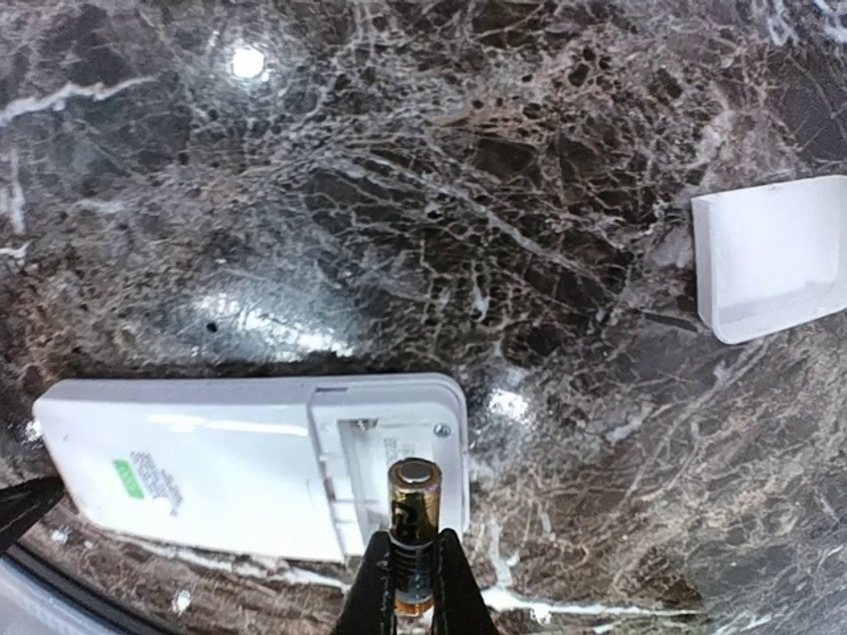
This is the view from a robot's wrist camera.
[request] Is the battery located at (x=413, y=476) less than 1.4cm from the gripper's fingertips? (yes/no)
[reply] No
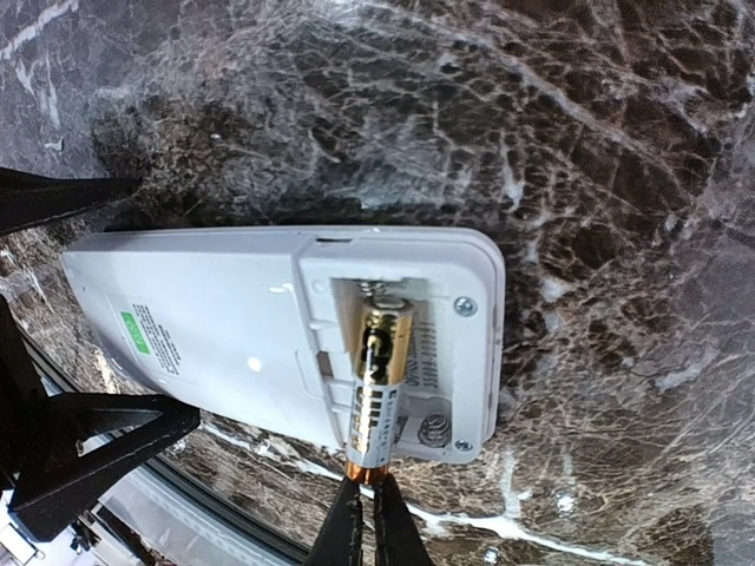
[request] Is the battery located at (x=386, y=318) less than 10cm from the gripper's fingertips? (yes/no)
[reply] Yes
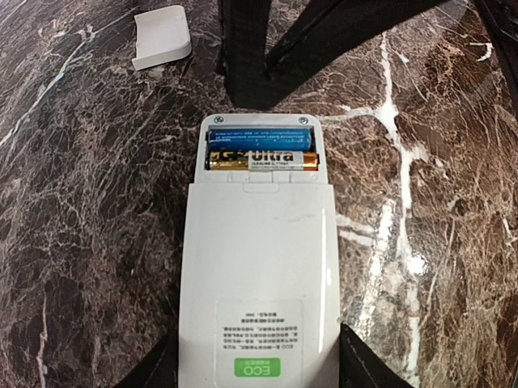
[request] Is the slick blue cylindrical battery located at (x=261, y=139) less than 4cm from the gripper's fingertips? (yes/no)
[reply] No
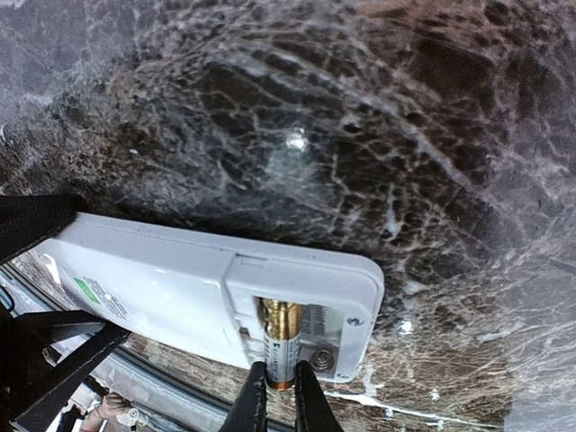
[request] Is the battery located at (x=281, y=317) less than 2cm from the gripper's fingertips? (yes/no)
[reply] No
